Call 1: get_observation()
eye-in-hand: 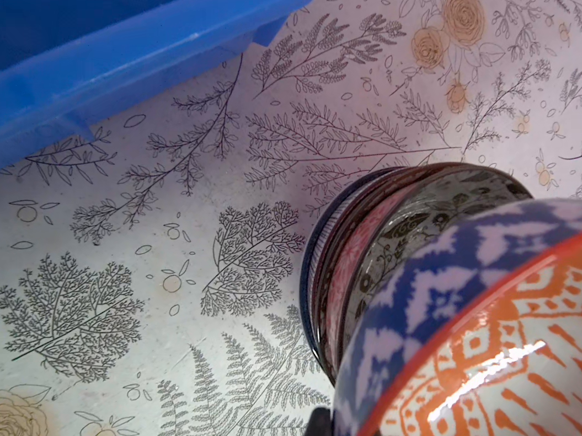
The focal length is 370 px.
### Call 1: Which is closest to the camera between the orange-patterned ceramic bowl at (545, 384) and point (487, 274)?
Point (487, 274)

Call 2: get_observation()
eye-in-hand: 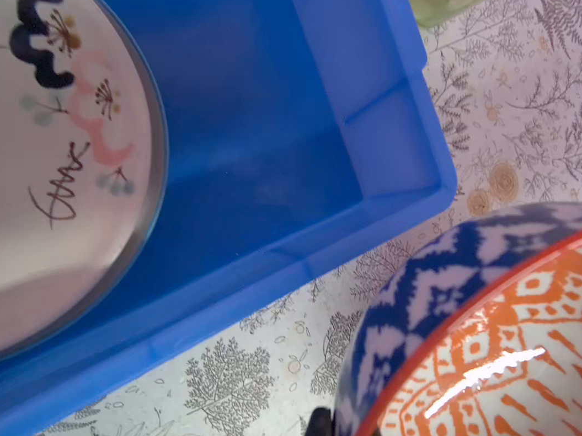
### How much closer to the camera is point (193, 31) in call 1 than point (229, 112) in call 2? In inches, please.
6.0 inches

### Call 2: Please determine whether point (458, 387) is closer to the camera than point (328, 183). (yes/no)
Yes

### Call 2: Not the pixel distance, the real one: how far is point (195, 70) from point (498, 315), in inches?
9.3 inches

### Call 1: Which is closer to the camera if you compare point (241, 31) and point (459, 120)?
Point (241, 31)

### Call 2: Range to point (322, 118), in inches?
11.4 inches

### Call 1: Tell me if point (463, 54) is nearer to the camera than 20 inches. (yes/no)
Yes

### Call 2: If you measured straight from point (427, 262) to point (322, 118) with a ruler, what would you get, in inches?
8.9 inches

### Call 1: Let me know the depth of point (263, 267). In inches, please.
9.0 inches

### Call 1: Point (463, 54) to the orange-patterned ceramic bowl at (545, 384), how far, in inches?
8.7 inches

